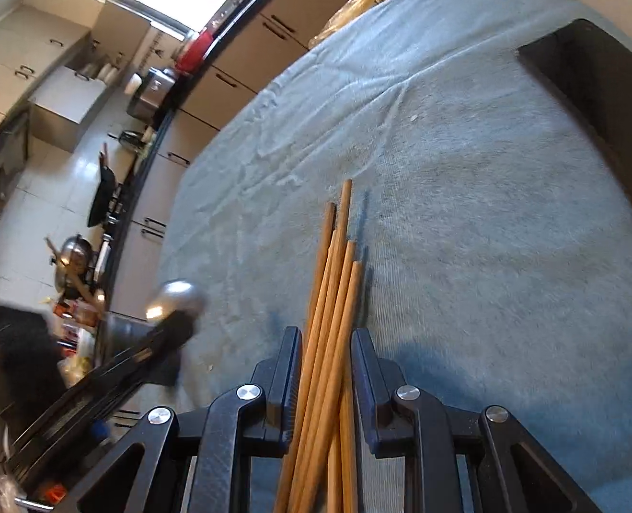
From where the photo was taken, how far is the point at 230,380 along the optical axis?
0.233 metres

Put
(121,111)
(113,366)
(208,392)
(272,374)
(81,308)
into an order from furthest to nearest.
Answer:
(121,111)
(81,308)
(208,392)
(113,366)
(272,374)

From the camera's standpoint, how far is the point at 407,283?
0.149m

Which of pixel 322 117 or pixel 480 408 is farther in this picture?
pixel 322 117

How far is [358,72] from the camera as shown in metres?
0.246

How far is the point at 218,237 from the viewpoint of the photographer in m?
0.333

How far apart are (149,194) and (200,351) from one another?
3.680 ft

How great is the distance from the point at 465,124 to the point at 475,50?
7.9 cm

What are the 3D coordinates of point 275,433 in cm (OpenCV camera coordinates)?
(-1.1, 4.9, 7.0)

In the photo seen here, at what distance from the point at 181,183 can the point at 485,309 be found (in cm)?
62.4

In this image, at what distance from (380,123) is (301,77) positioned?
0.654 ft

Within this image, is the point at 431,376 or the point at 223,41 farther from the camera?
the point at 223,41

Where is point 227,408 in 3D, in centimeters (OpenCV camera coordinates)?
(-2.5, 4.2, 7.2)

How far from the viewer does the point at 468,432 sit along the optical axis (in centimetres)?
6.3

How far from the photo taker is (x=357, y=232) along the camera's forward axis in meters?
0.185

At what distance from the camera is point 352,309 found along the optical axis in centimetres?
15.9

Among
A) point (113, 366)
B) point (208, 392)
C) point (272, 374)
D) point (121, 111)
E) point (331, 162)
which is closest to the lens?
point (272, 374)

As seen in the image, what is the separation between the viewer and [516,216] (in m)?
0.116

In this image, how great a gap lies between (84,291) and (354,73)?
37.5 cm

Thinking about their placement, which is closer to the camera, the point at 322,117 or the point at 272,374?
the point at 272,374

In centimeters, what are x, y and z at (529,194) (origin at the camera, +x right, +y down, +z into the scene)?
(10.4, -3.1, 11.3)

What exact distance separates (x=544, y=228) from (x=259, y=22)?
1.382 meters

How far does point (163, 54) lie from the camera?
145.7cm
